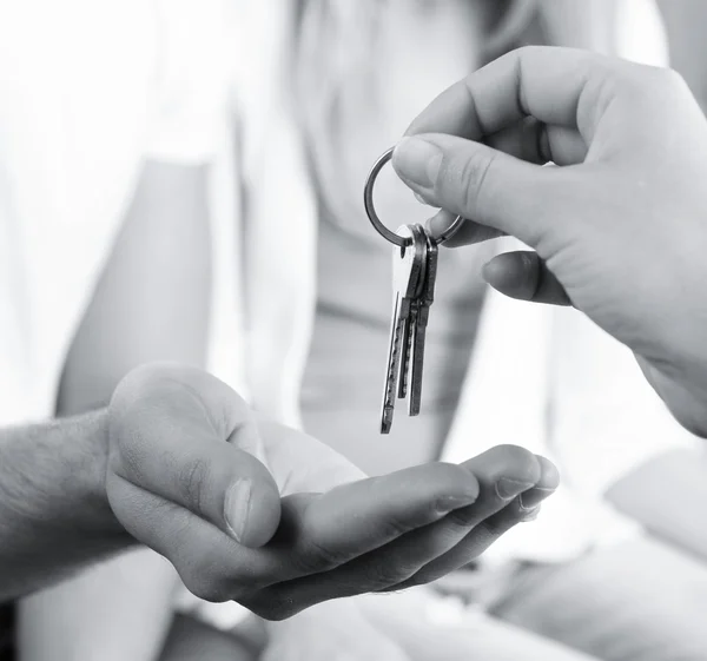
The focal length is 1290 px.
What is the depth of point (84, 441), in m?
0.40
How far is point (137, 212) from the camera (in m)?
0.51
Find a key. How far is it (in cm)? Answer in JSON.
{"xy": [400, 317], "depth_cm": 36.6}
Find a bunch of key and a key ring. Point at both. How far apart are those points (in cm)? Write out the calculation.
Bunch of key: pixel (409, 319), depth ≈ 36.8 cm
Key ring: pixel (380, 223), depth ≈ 36.2 cm
Offset across the image ≈ 2.8 cm
Depth offset = 36.8 − 36.2 = 0.6 cm
Distance = √(offset across the image² + depth offset²) = √(2.8² + 0.6²) = 2.9 cm
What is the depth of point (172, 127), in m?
0.52
